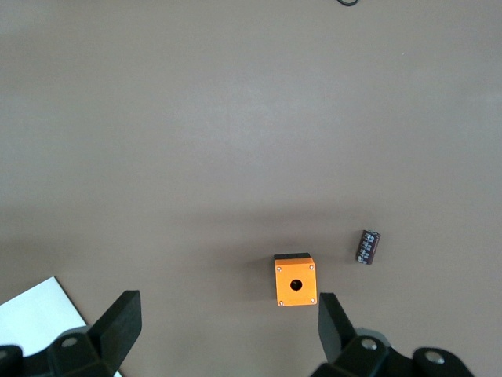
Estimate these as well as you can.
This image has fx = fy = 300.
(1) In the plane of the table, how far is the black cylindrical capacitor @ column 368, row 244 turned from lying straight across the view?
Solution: 74°
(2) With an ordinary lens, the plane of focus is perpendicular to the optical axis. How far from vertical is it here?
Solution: 83°
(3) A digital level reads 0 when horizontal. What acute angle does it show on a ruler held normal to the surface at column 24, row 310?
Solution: 6°
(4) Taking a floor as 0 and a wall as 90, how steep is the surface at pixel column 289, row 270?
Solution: 6°
